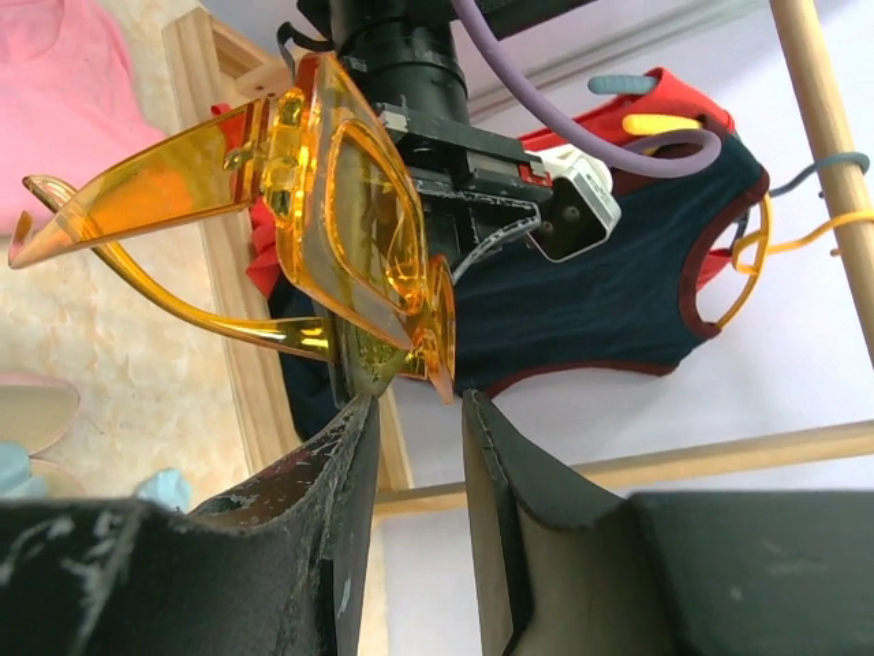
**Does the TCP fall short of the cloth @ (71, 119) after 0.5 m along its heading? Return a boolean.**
false

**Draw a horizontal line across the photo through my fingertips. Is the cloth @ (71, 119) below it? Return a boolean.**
false

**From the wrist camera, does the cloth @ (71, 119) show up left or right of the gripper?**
left

